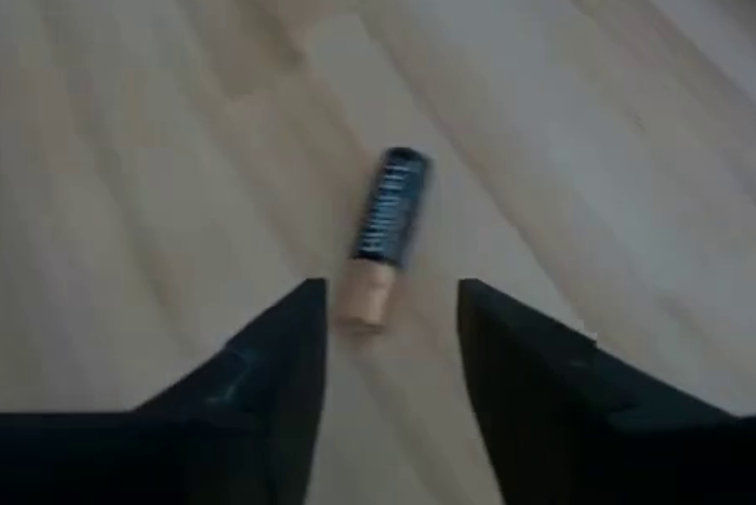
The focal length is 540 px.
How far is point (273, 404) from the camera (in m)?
0.06
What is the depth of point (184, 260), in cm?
14.3
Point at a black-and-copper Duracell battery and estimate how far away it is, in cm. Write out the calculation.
Pixel: (392, 206)
Edges: (356, 329), (411, 150)
Apparent size = sqrt((411 - 356)^2 + (329 - 150)^2) = 187 px
Real size: about 5.0 cm
Depth = focal length * real size / apparent size = 540 * 5.0 / 187 = 14.4 cm
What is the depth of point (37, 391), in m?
0.13
